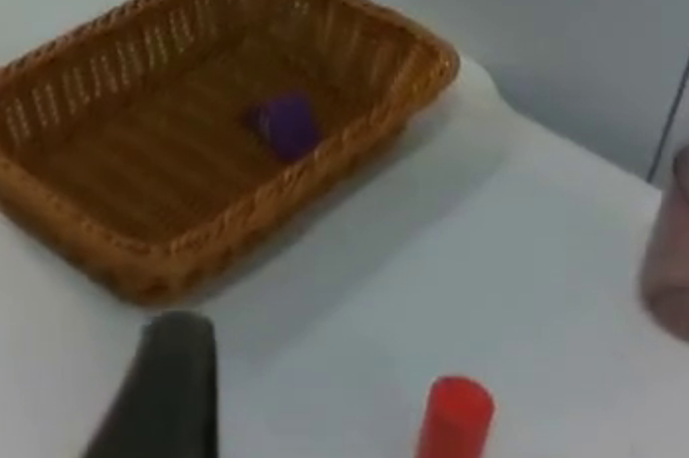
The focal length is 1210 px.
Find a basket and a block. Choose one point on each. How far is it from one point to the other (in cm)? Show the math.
Basket: pixel (66, 228), depth ≈ 62.9 cm
Block: pixel (283, 124), depth ≈ 76.5 cm
Gap across the image ≈ 13.3 cm
Depth gap = 76.5 − 62.9 = 13.6 cm
Straight-line distance = √(gap across the image² + depth gap²) = √(13.3² + 13.6²) = 19.0 cm
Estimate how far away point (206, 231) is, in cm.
63.2
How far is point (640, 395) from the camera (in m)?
0.639
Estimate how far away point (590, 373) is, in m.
0.649
